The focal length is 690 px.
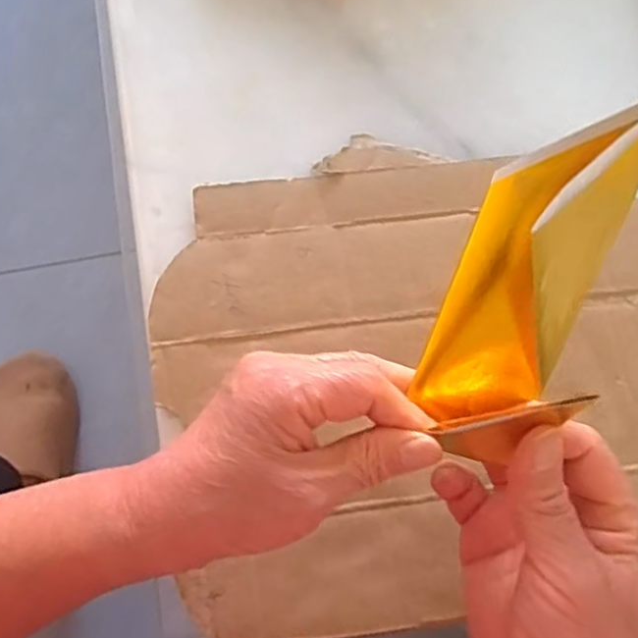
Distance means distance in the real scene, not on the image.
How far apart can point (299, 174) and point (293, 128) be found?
0.109 feet

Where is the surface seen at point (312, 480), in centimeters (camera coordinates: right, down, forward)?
(-0.3, 6.0, 26.8)

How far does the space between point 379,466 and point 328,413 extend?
3.2 cm

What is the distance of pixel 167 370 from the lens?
37.1 centimetres

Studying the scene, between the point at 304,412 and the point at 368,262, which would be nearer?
the point at 304,412

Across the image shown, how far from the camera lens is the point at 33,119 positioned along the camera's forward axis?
844 millimetres

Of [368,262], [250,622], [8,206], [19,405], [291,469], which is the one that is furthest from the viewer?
[8,206]

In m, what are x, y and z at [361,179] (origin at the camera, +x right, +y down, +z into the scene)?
(0.025, -0.084, 0.408)

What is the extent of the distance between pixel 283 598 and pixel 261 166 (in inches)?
9.35

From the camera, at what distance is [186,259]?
38.3 centimetres

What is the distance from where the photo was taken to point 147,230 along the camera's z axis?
0.394m

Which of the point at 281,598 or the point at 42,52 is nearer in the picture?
the point at 281,598

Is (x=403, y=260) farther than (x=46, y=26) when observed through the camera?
No

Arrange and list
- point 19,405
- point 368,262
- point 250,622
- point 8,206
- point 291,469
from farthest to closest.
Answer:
point 8,206 > point 19,405 > point 368,262 > point 250,622 > point 291,469

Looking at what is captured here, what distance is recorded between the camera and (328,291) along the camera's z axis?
0.392m

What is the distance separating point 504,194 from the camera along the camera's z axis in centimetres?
28.2

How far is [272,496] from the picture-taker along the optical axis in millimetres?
265

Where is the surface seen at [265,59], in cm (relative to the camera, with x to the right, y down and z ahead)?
(-3.4, -16.8, 42.7)

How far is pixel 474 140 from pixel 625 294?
0.123m

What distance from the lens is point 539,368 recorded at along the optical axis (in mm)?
295

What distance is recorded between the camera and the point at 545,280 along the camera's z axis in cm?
28.6

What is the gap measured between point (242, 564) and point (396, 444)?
12.4cm

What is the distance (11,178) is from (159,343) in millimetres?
586
